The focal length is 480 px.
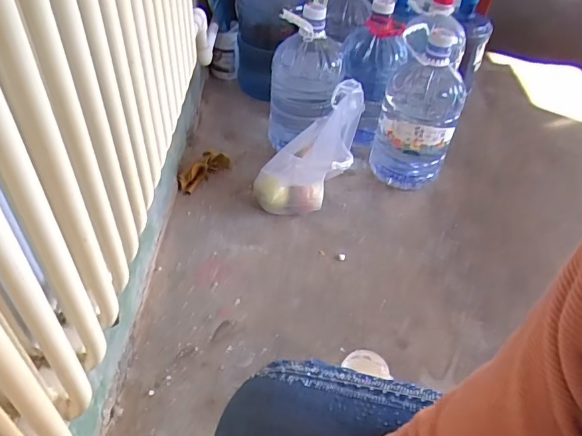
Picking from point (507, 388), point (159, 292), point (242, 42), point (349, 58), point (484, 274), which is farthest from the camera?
point (242, 42)

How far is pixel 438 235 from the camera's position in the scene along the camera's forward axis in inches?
48.04

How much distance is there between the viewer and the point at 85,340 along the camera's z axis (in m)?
0.489

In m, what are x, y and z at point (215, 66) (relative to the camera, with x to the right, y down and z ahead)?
(-0.273, -0.549, 1.725)

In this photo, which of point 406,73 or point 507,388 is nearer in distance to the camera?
point 507,388

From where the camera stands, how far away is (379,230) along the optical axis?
4.010ft

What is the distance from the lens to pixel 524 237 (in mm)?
1277

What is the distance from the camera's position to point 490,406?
0.984ft

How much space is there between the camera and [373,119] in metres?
1.453

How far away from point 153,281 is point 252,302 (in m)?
0.225

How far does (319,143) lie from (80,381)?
0.830 meters

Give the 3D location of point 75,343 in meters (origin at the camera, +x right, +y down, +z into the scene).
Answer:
(-0.223, 0.130, 0.494)

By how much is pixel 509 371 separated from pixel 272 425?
0.194 metres

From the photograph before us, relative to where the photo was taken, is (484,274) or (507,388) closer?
(507,388)

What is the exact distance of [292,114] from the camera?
1.352 meters

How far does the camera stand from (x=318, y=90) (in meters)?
1.318

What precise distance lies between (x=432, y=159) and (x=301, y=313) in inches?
23.08

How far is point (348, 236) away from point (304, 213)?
130mm

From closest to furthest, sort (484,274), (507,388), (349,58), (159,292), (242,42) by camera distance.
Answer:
(507,388) → (159,292) → (484,274) → (349,58) → (242,42)

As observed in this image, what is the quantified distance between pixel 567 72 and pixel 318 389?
6.992 feet

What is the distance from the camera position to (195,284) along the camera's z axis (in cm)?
105.4

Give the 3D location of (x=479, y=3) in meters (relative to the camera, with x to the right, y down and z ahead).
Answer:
(0.636, -0.724, 1.613)

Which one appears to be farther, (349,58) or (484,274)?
(349,58)
